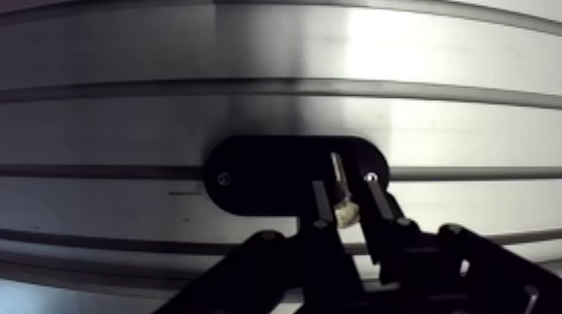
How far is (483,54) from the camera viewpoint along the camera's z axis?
8.28 inches

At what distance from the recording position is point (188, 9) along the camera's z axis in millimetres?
200

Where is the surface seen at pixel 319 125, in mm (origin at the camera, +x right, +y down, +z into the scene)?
(21, -18, 220)

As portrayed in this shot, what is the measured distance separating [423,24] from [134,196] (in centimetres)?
19.8

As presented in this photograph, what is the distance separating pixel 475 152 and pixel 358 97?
3.33 inches

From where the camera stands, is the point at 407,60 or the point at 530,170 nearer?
the point at 407,60

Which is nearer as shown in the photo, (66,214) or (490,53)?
(490,53)

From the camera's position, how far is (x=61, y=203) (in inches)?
9.01

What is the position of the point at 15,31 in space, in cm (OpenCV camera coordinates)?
(-16.5, -7.9, 19.7)

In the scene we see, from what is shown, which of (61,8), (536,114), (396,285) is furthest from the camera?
(536,114)

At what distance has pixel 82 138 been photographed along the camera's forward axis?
0.218 meters

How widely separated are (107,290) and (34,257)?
0.216 ft

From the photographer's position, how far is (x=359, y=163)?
0.713 ft

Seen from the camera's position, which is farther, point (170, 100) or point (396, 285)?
point (170, 100)

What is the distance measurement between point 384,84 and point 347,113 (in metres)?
0.029

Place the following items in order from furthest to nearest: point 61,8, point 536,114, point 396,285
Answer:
point 536,114 → point 61,8 → point 396,285

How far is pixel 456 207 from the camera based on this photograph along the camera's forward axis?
0.778 ft

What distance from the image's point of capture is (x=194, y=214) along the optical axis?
0.233 m

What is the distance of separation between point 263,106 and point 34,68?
0.144 m

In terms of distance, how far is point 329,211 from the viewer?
15.0 cm

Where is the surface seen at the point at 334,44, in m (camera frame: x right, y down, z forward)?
(0.029, -0.061, 0.208)

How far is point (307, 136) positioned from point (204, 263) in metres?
0.105

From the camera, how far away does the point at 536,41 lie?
0.208 m
